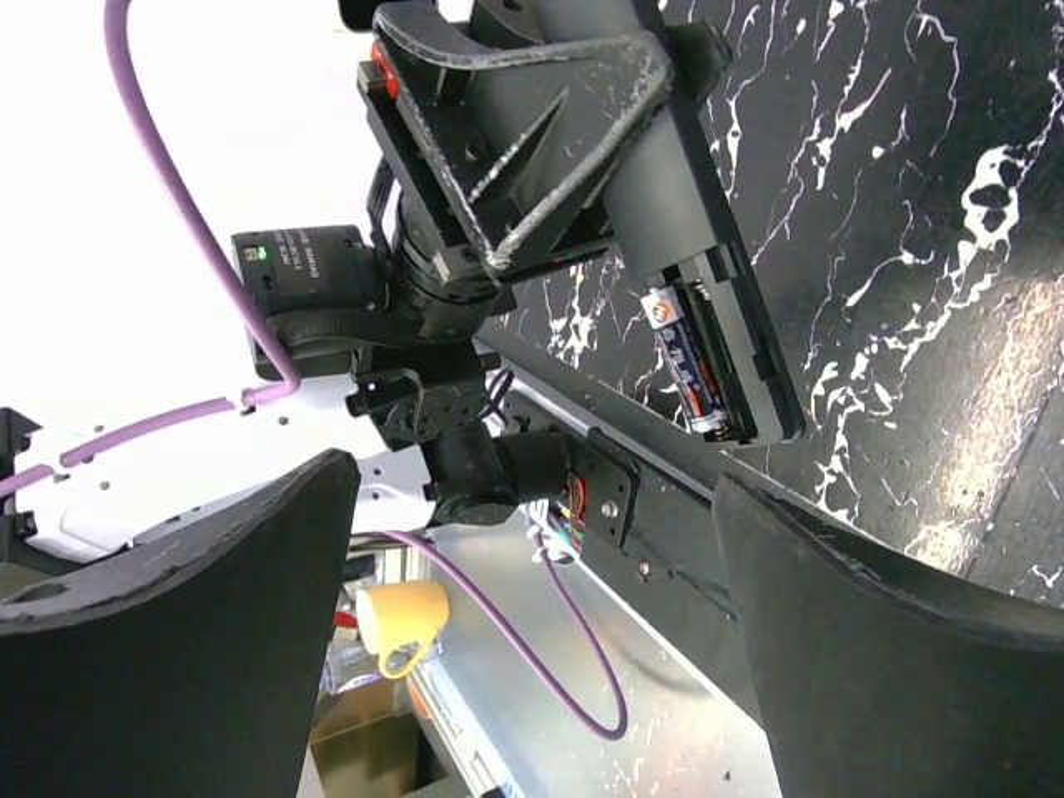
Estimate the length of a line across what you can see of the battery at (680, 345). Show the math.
Actual size ≈ 4.4 cm
Edges: (659, 289), (713, 434)
Size in the image = sqrt((713 - 659)^2 + (434 - 289)^2) = 155 px
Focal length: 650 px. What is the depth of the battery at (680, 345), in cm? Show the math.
Depth = focal length * actual size / size in the image = 650 * 4.4 / 155 = 18.5 cm
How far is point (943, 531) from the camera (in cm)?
32.5
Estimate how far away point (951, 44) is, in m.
0.299
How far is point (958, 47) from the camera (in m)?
0.297
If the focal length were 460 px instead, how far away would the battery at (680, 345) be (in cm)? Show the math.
Depth = focal length * actual size / size in the image = 460 * 4.4 / 155 = 13.1 cm
